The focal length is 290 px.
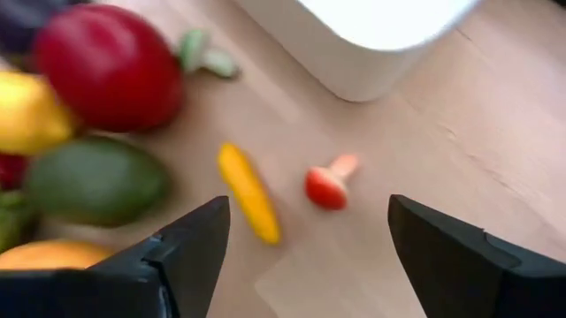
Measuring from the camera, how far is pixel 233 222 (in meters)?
0.178

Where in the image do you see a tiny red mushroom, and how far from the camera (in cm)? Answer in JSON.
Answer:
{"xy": [329, 186], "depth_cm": 15.4}

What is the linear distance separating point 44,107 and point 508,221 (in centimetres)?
27.1

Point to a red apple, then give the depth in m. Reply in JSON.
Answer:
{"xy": [110, 65], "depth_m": 0.143}

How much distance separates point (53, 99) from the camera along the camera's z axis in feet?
0.563

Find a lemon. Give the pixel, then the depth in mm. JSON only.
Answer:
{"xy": [26, 116], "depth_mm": 164}

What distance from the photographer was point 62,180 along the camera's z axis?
0.149m

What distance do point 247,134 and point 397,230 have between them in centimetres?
11.2

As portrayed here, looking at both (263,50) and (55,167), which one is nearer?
(55,167)

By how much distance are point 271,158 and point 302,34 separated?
0.076m

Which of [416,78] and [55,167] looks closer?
[55,167]

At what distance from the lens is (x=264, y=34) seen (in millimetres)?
192

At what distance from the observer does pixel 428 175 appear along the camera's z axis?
165 mm

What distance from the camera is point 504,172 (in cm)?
15.9

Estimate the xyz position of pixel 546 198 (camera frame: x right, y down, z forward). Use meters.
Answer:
(0.142, 0.021, 0.154)

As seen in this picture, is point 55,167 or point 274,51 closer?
point 55,167

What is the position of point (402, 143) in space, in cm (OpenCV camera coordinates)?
(7.1, -1.0, 16.9)

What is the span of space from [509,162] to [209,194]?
0.577 ft

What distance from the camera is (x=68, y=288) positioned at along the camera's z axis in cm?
3.8

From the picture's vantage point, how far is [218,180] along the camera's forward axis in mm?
183
